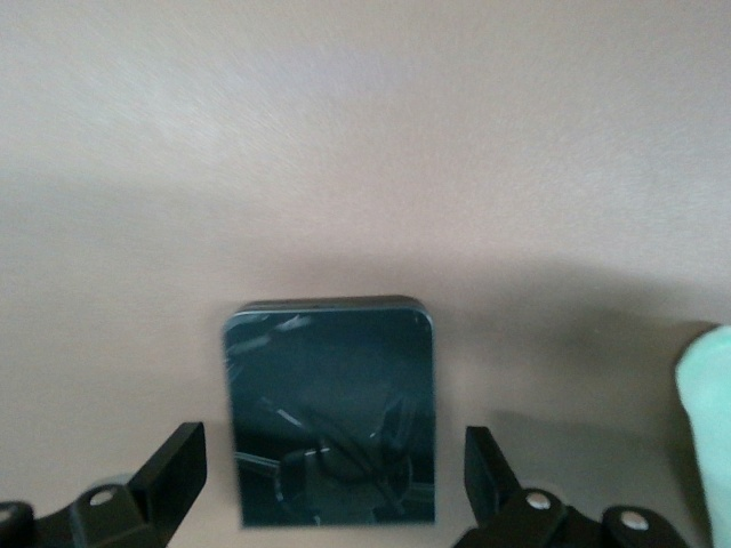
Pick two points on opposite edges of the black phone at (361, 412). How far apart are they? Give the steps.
True span: about 7.2 cm
Edges: (231, 416), (434, 410)
Span in pixels = sqrt((434 - 231)^2 + (416 - 410)^2) = 203 px
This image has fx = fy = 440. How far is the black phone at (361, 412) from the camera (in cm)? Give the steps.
Depth = focal length * true span / span in pixels = 440 * 7.2 / 203 = 15.6 cm
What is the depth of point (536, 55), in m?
0.153
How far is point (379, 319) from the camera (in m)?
0.150
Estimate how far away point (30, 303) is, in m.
0.166
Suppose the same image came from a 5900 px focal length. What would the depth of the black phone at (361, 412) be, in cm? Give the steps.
Depth = focal length * true span / span in pixels = 5900 * 7.2 / 203 = 209.3 cm
